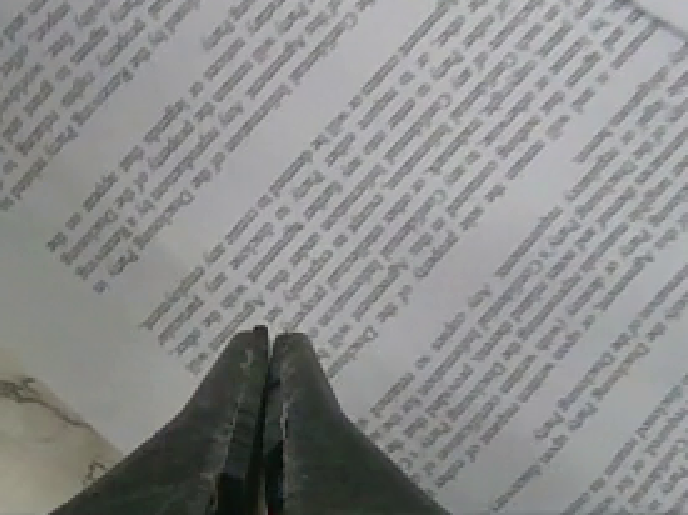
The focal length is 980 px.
> Could you estimate how far point (118, 383) is from the camera? (Unit: meters) Number only.
0.210
> distance camera point (151, 218)
(Unit: meters) Number only.
0.206
> Give me the range from the camera to point (354, 236). (Unit: meters) Number only.
0.210
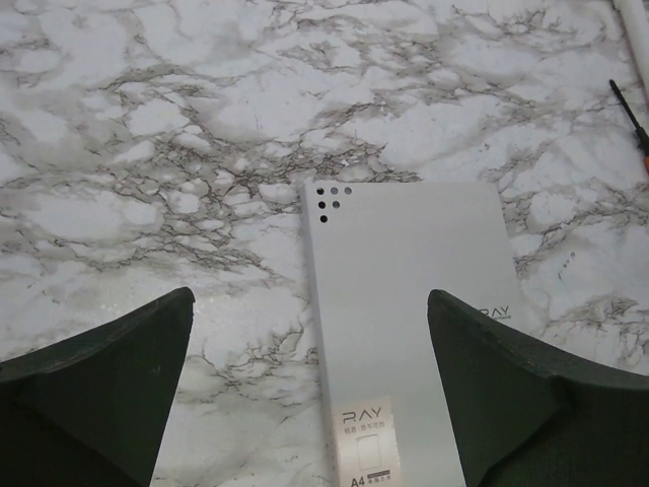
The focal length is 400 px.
> Could you estimate how far point (550, 273) is from the camera? (Unit: meters) Number only.
0.464
> distance camera point (190, 115)
(Unit: meters) Number only.
0.416
> Give me the range from the camera to point (551, 299). (Unit: meters) Number only.
0.456
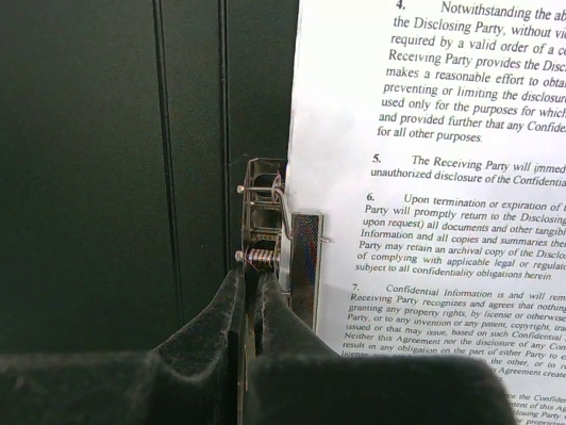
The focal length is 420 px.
> Could you estimate how far point (102, 77) is from the camera? (Unit: meters) Number only.
0.165
> distance camera point (428, 240)
(Unit: meters) Number only.
0.155
> Give me the range from the camera to point (462, 210). (Unit: meters) Number only.
0.143
